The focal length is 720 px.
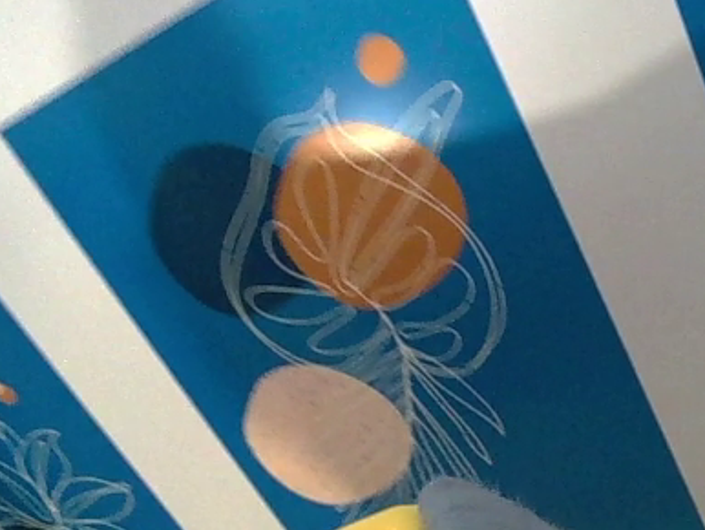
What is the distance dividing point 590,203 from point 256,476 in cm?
45.0

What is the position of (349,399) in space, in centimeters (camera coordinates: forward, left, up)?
(67.8, 0.2, -12.7)

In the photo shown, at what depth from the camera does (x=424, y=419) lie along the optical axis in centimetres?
66.4

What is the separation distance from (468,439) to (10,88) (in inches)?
19.71

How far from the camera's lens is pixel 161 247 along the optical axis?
0.661m

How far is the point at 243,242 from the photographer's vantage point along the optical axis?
0.633 metres

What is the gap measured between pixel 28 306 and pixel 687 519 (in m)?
0.666

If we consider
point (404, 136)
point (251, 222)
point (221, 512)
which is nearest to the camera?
point (404, 136)

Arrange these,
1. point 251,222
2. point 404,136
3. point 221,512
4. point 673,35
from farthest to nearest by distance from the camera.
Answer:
point 221,512 → point 251,222 → point 404,136 → point 673,35

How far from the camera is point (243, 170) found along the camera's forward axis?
60.2cm

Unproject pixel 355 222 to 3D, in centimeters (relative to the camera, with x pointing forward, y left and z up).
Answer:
(59.4, -0.3, 3.5)

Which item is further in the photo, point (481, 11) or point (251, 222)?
point (251, 222)

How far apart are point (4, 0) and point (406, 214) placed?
358mm

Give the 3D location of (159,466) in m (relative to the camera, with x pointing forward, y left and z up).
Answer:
(0.793, 0.206, -0.218)

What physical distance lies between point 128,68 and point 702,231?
46.3 centimetres

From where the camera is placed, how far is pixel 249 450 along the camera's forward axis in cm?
74.5

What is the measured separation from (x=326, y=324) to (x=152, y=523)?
1.222 ft

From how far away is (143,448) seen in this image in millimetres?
786

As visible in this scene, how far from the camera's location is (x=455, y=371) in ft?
2.068

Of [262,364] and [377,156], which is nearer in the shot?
[377,156]

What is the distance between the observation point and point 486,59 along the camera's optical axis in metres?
0.507

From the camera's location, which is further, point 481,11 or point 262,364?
point 262,364

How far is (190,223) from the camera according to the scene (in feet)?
2.100
